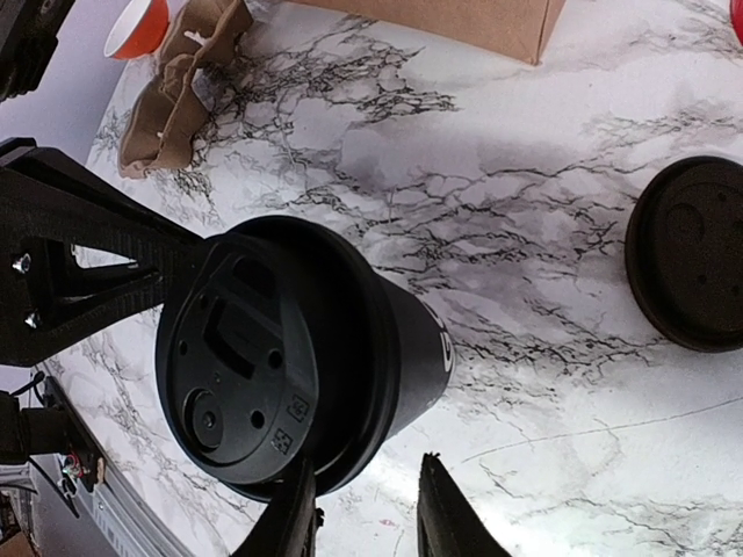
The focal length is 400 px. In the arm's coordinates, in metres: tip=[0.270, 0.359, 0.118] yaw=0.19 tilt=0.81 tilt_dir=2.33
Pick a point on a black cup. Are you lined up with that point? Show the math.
Black cup: pixel (293, 351)
Where the gripper would land if lowered straight down: (366, 478)
Error right in the picture ≈ -0.012 m
Error up in the picture ≈ 0.034 m
Picture right, in the arm's axes = (cos(yaw), sin(yaw)) = (cos(0.19), sin(0.19)) = (0.982, 0.189)
Picture up, in the arm's axes = (-sin(yaw), cos(yaw)) = (-0.189, 0.982)
Move = error right · picture right + error up · picture up = -0.012 · (0.982, 0.189) + 0.034 · (-0.189, 0.982) = (-0.018, 0.031) m
New position = tip + move = (0.270, 0.359) + (-0.018, 0.031) = (0.252, 0.390) m
Distance to move = √((-0.018)² + 0.031²) = 0.036 m
Lined up (within 0.02 m)? 0.036 ≥ 0.02, so no
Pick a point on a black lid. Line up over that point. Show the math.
Black lid: pixel (685, 232)
Where the gripper would land if lowered straight down: (366, 478)
Error right in the picture ≈ 0.107 m
Error up in the picture ≈ 0.075 m
Picture right, in the arm's axes = (cos(yaw), sin(yaw)) = (cos(0.19), sin(0.19)) = (0.982, 0.189)
Picture up, in the arm's axes = (-sin(yaw), cos(yaw)) = (-0.189, 0.982)
Move = error right · picture right + error up · picture up = 0.107 · (0.982, 0.189) + 0.075 · (-0.189, 0.982) = (0.091, 0.094) m
New position = tip + move = (0.270, 0.359) + (0.091, 0.094) = (0.361, 0.453) m
Distance to move = √(0.091² + 0.094²) = 0.131 m
Lined up before moving (within 0.02 m)? 0.131 ≥ 0.02, so no
